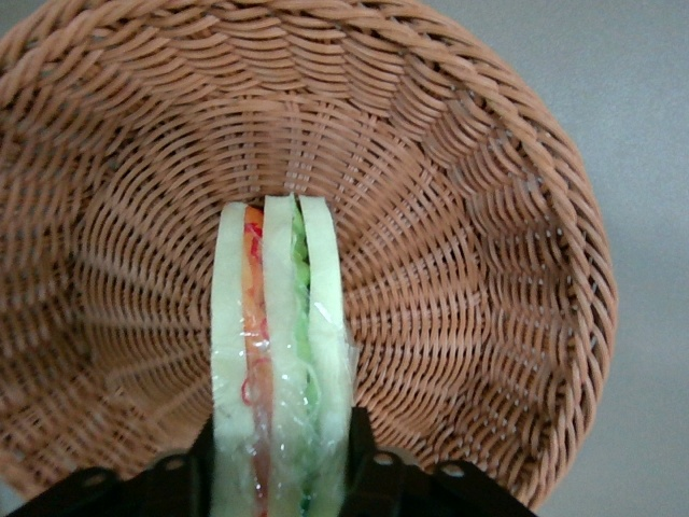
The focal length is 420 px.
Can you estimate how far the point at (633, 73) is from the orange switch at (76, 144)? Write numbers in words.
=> orange switch not visible
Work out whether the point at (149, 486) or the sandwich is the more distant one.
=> the sandwich
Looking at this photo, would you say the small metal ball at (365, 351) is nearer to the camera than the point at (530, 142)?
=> small metal ball not found
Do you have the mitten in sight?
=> no
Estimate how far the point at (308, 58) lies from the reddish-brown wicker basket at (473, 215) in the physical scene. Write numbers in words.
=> ten centimetres
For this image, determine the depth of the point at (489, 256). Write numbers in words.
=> twenty centimetres
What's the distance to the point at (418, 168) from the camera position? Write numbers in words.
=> nineteen centimetres
